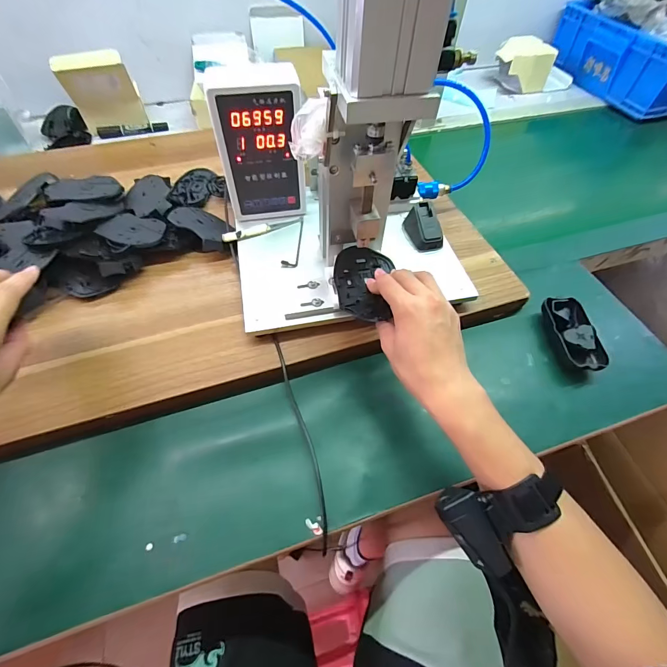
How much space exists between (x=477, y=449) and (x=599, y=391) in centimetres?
25.9

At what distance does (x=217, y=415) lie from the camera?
0.421 meters

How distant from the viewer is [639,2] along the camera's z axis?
2.662ft

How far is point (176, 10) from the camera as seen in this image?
2.467ft

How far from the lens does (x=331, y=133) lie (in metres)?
0.306

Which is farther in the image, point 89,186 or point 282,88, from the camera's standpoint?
point 89,186

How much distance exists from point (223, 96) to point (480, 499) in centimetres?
49.5

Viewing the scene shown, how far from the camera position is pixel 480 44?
0.954 m

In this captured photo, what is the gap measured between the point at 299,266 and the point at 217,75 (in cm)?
23.5

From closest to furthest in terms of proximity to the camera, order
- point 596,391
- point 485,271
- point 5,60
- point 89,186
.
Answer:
point 596,391 → point 485,271 → point 89,186 → point 5,60

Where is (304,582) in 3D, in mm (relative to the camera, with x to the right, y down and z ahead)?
(-74, 634, 898)

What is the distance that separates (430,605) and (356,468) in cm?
22.6

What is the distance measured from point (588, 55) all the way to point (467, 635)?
50.14 inches

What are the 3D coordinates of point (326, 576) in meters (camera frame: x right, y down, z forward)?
(-0.018, 0.629, 0.912)

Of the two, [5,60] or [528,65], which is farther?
[528,65]

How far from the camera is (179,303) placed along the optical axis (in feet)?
1.553

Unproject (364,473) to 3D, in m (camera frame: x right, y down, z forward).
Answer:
(0.033, 0.153, 0.383)

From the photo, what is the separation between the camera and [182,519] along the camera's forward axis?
356 millimetres

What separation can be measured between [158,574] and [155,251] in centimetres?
39.5

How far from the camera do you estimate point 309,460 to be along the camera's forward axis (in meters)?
0.379

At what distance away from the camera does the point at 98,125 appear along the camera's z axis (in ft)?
2.416

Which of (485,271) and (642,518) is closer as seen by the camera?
(485,271)

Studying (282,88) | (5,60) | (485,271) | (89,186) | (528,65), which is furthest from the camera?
(528,65)
